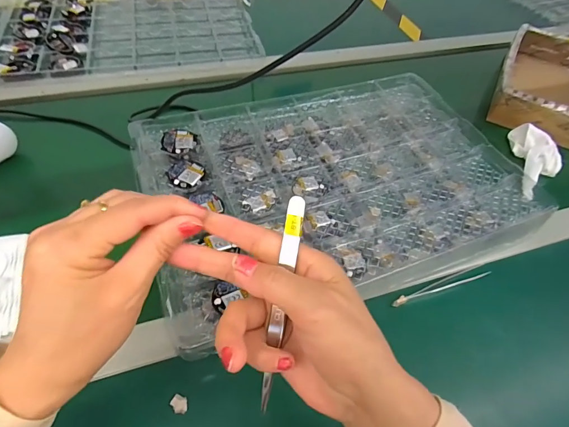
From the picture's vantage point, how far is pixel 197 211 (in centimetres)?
20.5

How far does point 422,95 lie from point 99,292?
520 mm

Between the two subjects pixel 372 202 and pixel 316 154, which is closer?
pixel 372 202

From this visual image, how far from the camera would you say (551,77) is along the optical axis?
0.655 meters

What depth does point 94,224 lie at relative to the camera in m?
0.176

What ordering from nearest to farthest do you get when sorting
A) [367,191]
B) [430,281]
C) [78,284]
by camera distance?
[78,284]
[430,281]
[367,191]

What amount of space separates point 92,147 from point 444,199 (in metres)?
0.504

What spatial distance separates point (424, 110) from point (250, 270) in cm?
45.2

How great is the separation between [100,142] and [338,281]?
1.627ft

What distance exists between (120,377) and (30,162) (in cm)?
34.5

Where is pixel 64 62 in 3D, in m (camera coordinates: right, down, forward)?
(-0.361, -0.248, 0.605)

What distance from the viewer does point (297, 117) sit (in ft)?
1.716

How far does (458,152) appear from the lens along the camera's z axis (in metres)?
0.482

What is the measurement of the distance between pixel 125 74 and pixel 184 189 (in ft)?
1.038

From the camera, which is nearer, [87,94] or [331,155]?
[331,155]

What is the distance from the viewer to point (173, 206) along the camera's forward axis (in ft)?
0.646

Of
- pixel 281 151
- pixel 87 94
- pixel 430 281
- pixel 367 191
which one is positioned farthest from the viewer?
pixel 87 94

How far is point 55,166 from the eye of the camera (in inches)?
20.87

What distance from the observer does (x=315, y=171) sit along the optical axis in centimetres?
47.3

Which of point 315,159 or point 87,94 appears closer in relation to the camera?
point 315,159

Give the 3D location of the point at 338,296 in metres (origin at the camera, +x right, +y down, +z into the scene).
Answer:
(0.028, 0.044, 0.189)

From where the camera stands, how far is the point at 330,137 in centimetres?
50.6

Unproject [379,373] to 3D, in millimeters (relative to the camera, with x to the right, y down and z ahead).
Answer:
(48, 81, 182)
